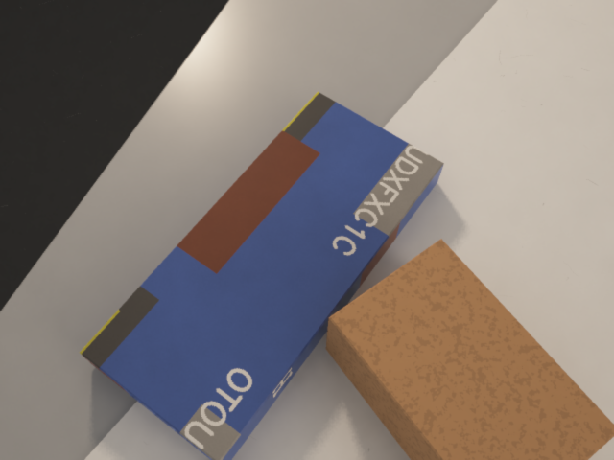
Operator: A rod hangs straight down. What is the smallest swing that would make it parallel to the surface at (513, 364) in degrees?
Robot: 90 degrees.
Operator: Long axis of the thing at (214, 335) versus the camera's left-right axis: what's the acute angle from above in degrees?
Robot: 54 degrees.
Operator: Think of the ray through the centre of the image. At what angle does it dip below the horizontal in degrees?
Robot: 63 degrees.
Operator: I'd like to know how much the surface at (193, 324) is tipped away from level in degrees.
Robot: 0 degrees.
